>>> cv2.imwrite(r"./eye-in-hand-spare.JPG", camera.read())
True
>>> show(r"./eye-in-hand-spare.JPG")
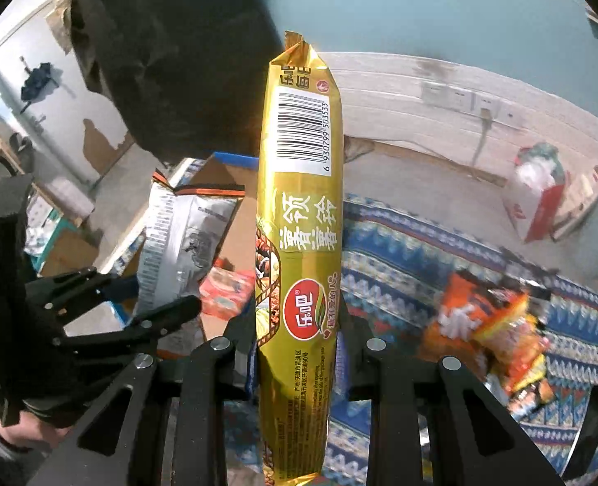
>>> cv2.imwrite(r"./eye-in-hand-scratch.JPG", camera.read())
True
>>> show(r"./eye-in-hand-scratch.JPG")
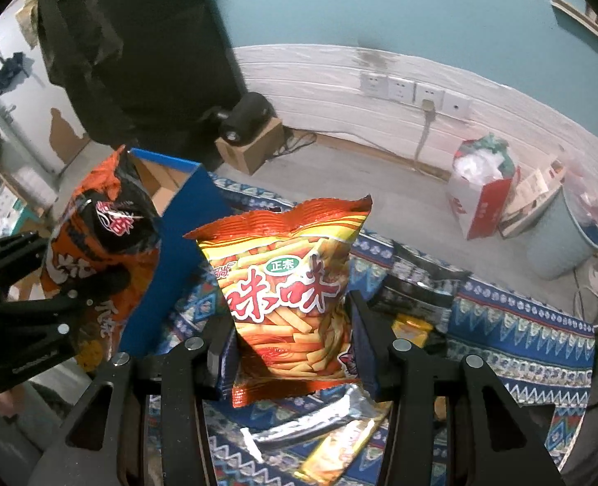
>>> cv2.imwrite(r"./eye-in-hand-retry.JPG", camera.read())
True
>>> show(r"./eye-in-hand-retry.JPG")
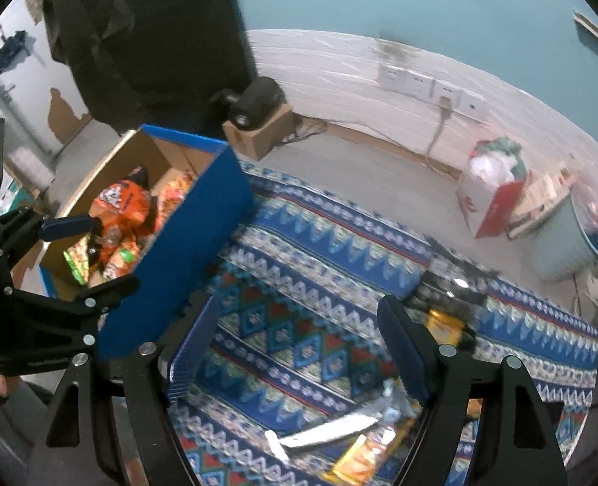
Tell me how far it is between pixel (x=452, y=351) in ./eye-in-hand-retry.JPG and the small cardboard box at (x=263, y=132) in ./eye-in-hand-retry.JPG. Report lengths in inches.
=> 35.7 in
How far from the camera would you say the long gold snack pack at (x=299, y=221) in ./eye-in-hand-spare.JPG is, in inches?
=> 3.3 in
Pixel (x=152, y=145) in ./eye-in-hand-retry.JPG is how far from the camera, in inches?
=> 14.7 in
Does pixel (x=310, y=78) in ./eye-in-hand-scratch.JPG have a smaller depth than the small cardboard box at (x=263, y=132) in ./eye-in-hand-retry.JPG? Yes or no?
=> yes
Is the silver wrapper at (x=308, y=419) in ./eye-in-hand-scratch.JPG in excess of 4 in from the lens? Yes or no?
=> yes
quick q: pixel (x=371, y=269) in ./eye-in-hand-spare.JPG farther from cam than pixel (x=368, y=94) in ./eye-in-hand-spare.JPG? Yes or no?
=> no
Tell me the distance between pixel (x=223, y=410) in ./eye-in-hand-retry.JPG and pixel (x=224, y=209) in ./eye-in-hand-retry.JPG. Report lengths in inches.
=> 9.6 in
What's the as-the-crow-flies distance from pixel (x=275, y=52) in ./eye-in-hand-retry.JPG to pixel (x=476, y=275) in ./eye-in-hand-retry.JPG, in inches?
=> 36.2 in
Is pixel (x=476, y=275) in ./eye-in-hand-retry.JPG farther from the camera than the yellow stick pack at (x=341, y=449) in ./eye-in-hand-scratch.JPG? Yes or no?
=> yes
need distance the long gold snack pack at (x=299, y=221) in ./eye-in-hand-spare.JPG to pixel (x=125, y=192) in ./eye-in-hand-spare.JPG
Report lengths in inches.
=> 75.9 in
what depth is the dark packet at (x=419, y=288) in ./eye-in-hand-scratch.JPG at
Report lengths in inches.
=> 9.4 in
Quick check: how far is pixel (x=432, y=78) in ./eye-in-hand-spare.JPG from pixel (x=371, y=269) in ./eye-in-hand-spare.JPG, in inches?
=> 25.9 in
